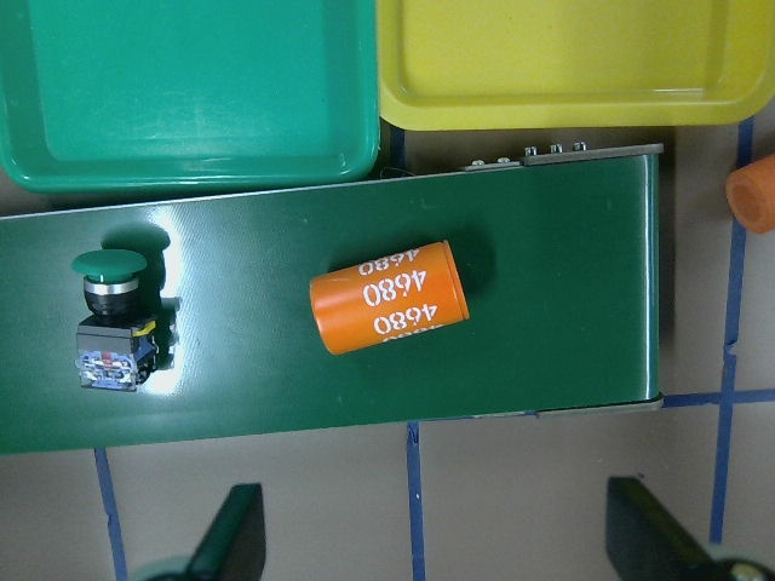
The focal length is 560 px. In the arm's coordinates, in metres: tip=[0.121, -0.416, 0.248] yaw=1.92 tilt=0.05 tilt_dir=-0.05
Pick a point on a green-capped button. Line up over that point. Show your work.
Green-capped button: pixel (112, 266)
Where the gripper would land: (415, 339)
Gap right in the picture ≈ -0.171 m
Gap up in the picture ≈ 0.051 m
Picture right, in the arm's axes = (cos(yaw), sin(yaw)) = (cos(1.92), sin(1.92)) = (-0.342, 0.940)
Picture up, in the arm's axes = (-sin(yaw), cos(yaw)) = (-0.940, -0.342)
Move = gap right * picture right + gap up * picture up = -0.171 * (-0.342, 0.940) + 0.051 * (-0.940, -0.342) = (0.011, -0.178) m
Goal = tip + move = (0.121, -0.416) + (0.011, -0.178) = (0.132, -0.594) m
Distance to move = sqrt(0.011^2 + (-0.178)^2) = 0.178 m
Lined up already (within 0.02 m)? 0.178 >= 0.02, so no
